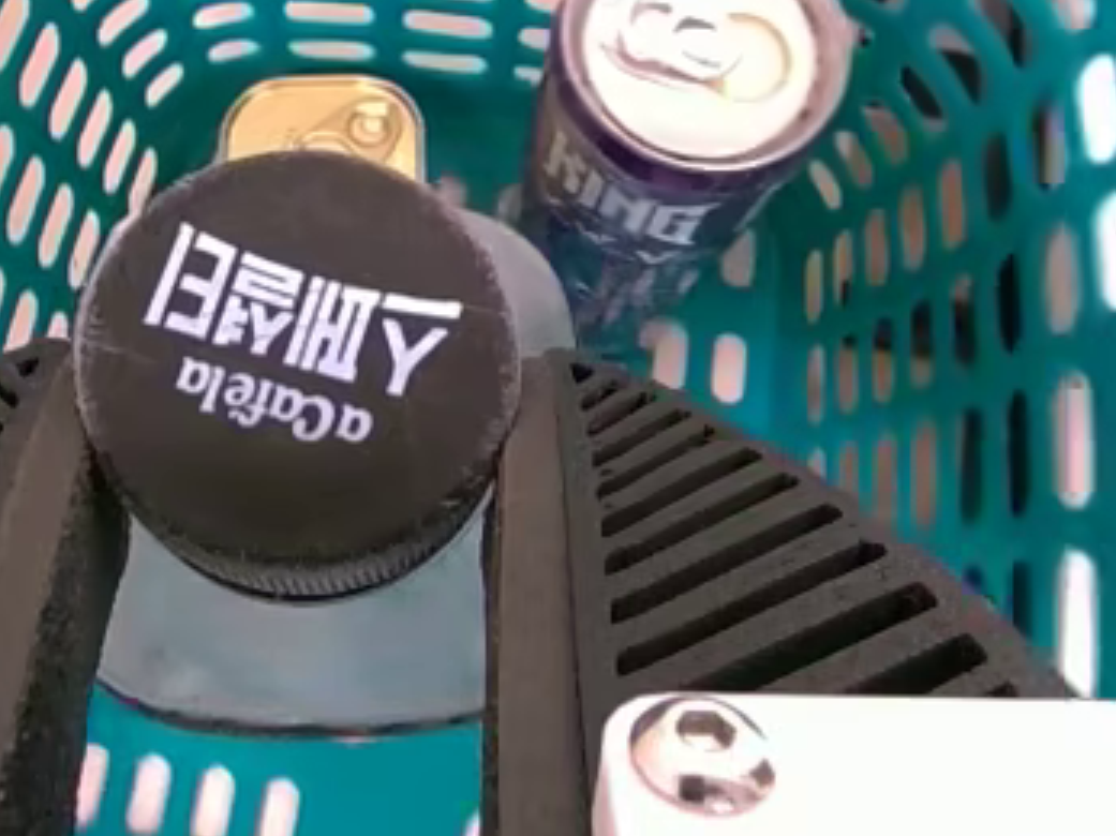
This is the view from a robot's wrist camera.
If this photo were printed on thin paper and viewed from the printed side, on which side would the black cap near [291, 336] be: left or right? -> Left
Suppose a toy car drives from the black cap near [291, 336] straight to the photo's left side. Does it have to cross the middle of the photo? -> No
